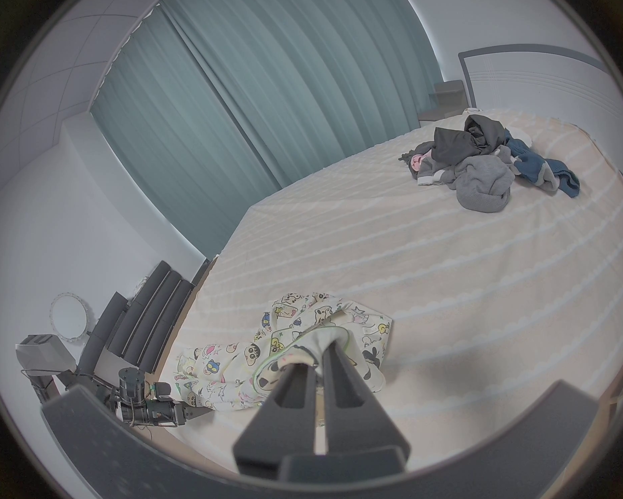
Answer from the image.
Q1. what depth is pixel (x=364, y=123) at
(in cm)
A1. 117.1cm

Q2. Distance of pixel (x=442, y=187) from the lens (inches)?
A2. 17.0in

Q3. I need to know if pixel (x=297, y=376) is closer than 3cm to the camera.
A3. no

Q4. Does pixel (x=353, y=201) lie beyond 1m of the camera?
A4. no

